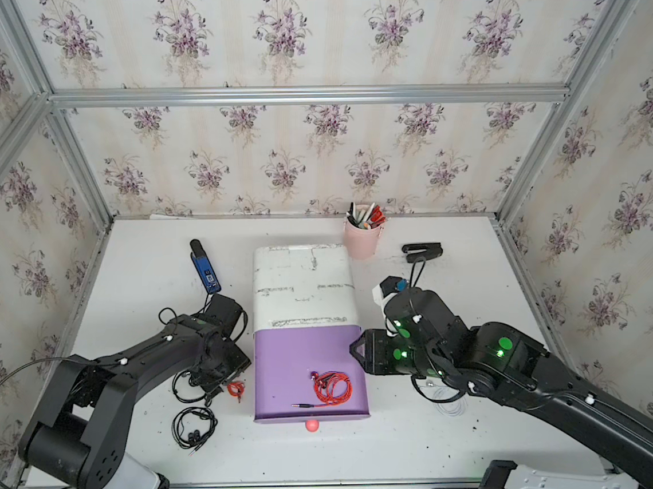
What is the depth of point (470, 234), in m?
1.221
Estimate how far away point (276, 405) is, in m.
0.753
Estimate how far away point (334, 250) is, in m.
0.852
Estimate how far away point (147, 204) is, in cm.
123.1
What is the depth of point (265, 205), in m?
1.241
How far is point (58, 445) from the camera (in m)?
0.445
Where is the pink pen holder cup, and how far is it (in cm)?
(364, 225), 104.4 cm
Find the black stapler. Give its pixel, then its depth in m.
(429, 250), 1.130 m
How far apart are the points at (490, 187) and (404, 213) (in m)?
0.250
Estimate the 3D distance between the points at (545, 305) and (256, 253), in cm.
78.6
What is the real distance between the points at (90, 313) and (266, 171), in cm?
58.5
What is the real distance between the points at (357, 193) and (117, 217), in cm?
71.9
